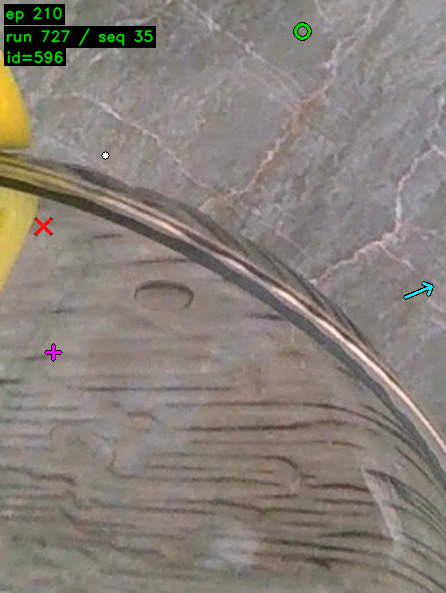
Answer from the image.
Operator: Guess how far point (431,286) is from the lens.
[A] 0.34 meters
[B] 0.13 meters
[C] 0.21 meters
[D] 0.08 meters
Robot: [B]
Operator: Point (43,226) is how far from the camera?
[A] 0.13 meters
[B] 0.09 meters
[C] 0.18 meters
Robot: [A]
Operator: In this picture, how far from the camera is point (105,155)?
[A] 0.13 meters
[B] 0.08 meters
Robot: [A]
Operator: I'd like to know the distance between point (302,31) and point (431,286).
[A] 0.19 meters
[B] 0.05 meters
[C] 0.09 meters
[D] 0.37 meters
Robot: [B]
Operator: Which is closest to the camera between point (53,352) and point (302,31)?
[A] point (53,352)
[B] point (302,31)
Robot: [B]
